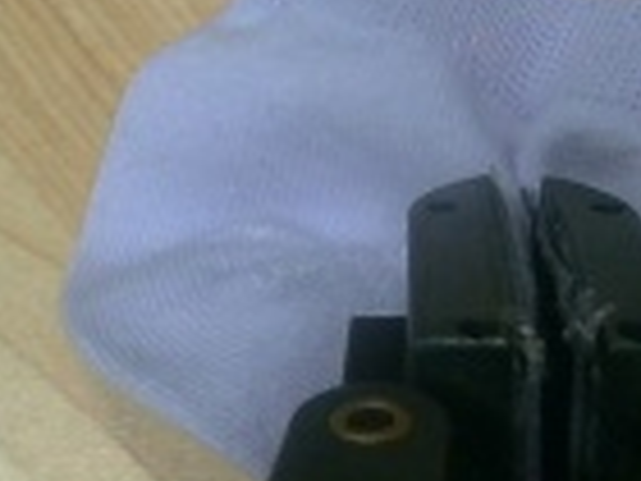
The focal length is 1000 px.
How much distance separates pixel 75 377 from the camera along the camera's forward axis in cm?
12.1

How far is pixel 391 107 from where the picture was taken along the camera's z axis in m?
0.101

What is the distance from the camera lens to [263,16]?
11.1 centimetres

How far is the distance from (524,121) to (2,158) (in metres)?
0.068

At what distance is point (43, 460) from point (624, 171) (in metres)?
0.073

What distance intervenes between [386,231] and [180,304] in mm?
21

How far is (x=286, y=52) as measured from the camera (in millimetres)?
105

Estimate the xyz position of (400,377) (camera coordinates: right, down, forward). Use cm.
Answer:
(0.7, 1.1, 8.0)

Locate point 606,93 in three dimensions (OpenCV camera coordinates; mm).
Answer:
(29, -15, 100)

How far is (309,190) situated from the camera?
101mm

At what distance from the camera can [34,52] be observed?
0.444 ft

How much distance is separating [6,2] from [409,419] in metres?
0.095

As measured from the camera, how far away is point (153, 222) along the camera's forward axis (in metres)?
0.103

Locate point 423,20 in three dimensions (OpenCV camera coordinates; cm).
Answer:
(1.1, -2.4, 10.6)

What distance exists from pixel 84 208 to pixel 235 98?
3.3 centimetres

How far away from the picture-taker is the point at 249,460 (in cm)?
9.9

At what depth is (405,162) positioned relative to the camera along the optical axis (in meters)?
0.100
